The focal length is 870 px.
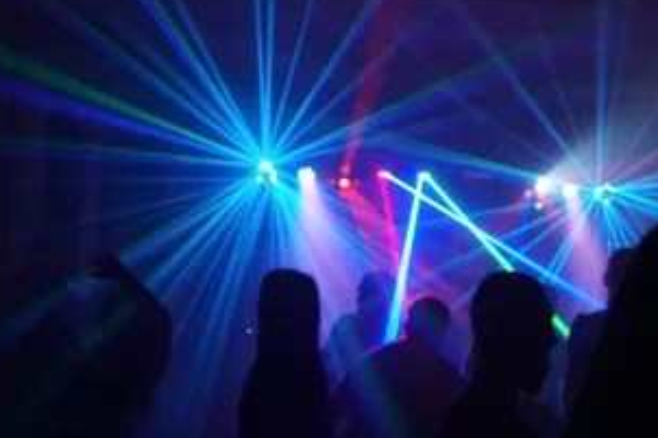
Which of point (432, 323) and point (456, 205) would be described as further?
point (456, 205)

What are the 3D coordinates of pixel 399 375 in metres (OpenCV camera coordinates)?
(0.27, 0.59, 3.26)

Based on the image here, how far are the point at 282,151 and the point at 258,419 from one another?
9.59m

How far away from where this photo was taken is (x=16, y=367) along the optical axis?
695 centimetres

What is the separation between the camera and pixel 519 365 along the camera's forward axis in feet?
6.58

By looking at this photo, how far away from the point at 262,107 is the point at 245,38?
239 centimetres

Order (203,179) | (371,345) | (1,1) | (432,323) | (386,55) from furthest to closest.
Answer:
1. (203,179)
2. (386,55)
3. (1,1)
4. (371,345)
5. (432,323)

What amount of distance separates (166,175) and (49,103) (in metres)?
2.78

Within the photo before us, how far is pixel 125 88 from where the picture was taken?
9846mm

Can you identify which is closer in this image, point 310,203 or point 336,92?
point 336,92

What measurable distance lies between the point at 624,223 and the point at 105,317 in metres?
11.8

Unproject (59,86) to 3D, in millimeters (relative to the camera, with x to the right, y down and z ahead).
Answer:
(-2706, -1337, 9077)

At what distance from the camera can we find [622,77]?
904cm

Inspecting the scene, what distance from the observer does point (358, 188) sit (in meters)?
13.0

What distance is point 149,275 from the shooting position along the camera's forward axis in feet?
37.0

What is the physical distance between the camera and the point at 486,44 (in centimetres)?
815

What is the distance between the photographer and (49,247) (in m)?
8.67

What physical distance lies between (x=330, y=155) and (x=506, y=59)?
14.2 ft

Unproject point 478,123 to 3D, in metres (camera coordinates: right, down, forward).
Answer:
(1.97, -1.26, 11.42)

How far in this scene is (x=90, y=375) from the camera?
3207 millimetres

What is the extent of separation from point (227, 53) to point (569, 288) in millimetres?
7721

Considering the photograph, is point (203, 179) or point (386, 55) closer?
point (386, 55)

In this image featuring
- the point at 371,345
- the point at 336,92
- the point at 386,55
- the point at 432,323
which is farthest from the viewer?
the point at 336,92
